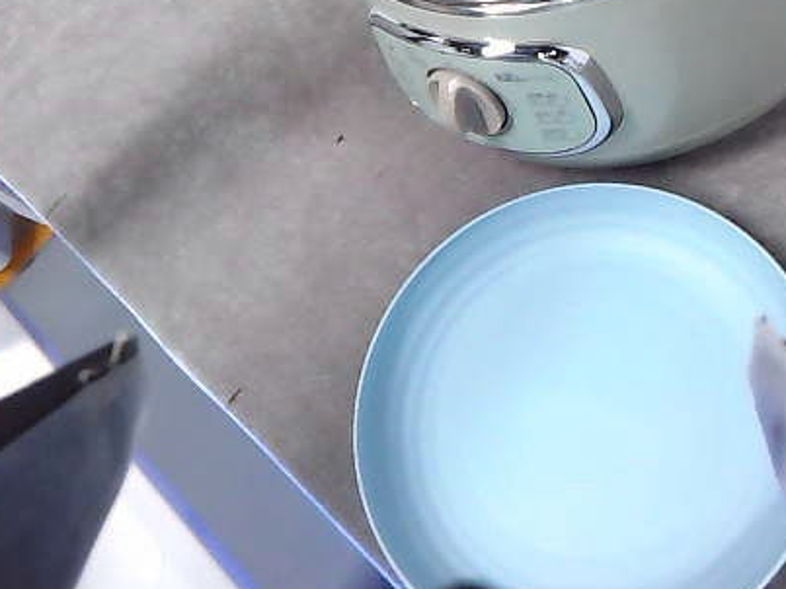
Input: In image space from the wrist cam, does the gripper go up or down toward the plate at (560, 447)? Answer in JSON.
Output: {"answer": "down"}
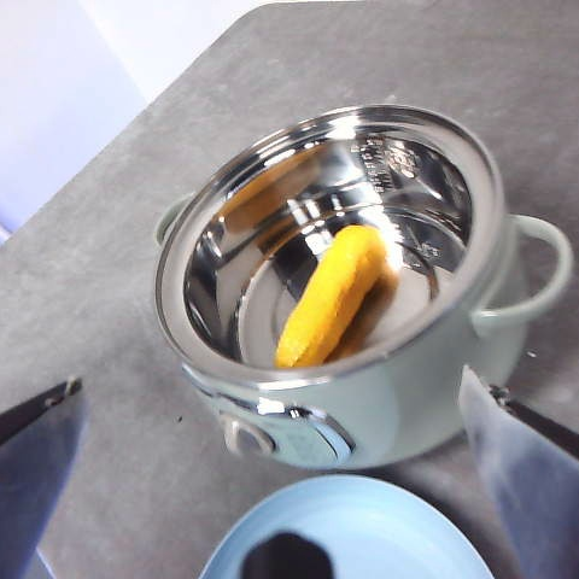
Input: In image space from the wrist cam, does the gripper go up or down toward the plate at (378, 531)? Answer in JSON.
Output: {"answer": "down"}
